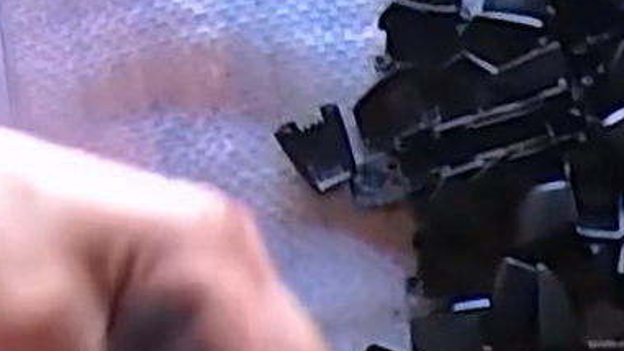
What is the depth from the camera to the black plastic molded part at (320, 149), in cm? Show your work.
Edges: (292, 122), (327, 194)
True size across the view ≈ 2.3 cm
Size in the image = √((327 - 292)² + (194 - 122)²) = 80 px
Focal length ≈ 1060 px
Depth = focal length × true size / size in the image = 1060 × 2.3 / 80 = 30.5 cm
